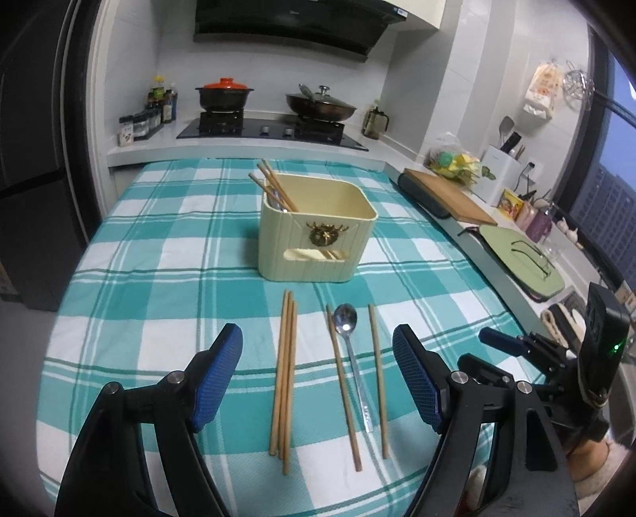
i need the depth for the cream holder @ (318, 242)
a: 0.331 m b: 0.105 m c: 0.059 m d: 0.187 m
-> a
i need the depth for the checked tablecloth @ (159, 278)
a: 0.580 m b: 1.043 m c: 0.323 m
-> c
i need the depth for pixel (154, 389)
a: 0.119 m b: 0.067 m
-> b
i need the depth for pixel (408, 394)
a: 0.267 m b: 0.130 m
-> a
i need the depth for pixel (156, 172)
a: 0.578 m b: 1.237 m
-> a
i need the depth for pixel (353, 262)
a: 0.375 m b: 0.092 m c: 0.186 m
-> a
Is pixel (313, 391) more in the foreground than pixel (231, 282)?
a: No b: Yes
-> b
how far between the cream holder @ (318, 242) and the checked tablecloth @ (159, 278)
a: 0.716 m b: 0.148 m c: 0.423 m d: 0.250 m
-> d
